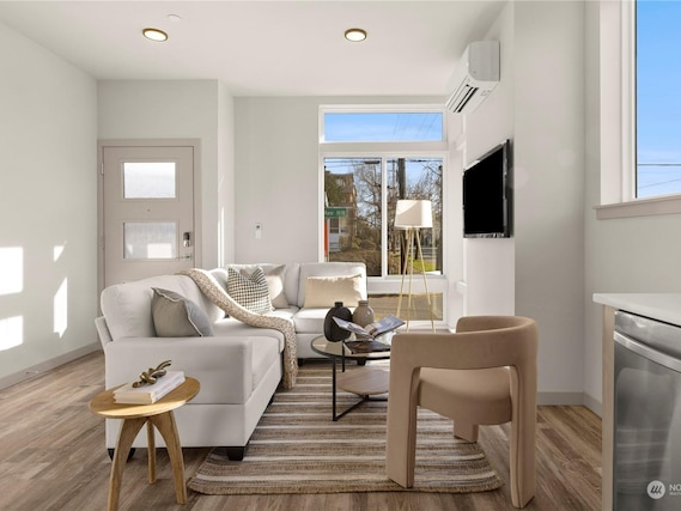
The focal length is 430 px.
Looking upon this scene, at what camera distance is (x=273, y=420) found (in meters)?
2.56

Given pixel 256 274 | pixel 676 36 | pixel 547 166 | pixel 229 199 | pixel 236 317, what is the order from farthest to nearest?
1. pixel 229 199
2. pixel 256 274
3. pixel 236 317
4. pixel 547 166
5. pixel 676 36

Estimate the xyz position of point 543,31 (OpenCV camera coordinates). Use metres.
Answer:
(1.32, -1.46, 2.77)

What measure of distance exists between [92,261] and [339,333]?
3049 mm

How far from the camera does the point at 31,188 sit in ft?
12.0

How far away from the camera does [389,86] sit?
184 inches

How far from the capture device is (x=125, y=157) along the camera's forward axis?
4.61 m

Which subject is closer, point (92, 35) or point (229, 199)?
point (92, 35)

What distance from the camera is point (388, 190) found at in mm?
5079

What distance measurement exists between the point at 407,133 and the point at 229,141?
2.05m

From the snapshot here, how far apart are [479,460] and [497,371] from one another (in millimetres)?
447

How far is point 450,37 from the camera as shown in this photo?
3566mm

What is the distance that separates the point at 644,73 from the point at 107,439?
3.39m

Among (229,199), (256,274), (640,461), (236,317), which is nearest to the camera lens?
(640,461)

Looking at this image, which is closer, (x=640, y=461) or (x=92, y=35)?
(x=640, y=461)

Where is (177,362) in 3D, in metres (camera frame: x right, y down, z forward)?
(-0.76, 0.50, 2.04)

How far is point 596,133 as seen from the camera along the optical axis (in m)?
2.62

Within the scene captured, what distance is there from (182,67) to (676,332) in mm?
4490

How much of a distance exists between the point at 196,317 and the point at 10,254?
2122mm

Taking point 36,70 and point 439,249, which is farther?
point 439,249

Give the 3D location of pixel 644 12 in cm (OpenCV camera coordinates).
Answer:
(169, -135, 235)

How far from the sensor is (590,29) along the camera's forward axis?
106 inches

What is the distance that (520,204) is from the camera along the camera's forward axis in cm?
280
